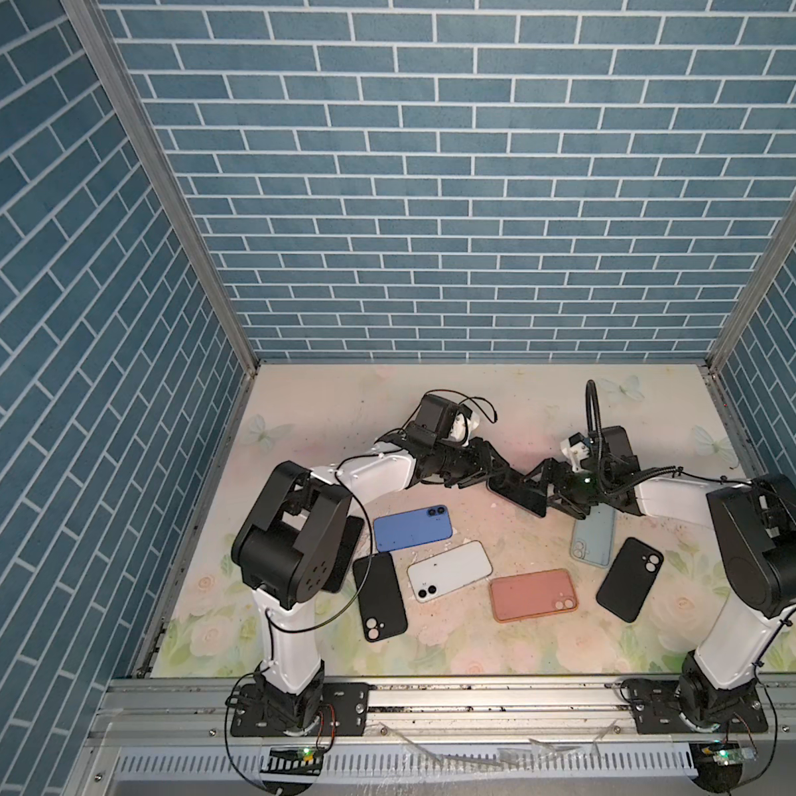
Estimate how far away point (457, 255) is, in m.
1.03
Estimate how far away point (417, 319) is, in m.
1.17
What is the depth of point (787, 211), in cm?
96.1
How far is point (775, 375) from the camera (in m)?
1.05
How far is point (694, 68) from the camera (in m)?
0.78
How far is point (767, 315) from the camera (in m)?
1.07
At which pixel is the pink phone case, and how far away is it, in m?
(527, 595), 0.871 m
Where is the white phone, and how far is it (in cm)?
(460, 565), 90.2 cm
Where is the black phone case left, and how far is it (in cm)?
(381, 599), 85.9 cm
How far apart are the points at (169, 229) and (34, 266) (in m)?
0.34
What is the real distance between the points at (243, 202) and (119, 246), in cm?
24.1
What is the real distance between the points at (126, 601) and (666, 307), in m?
1.23
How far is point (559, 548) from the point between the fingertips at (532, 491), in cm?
11.6
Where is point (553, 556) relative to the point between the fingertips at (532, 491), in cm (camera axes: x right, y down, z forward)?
3.2, 11.4, -4.6
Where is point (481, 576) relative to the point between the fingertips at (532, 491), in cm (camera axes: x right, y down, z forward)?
-10.4, 14.2, -7.3
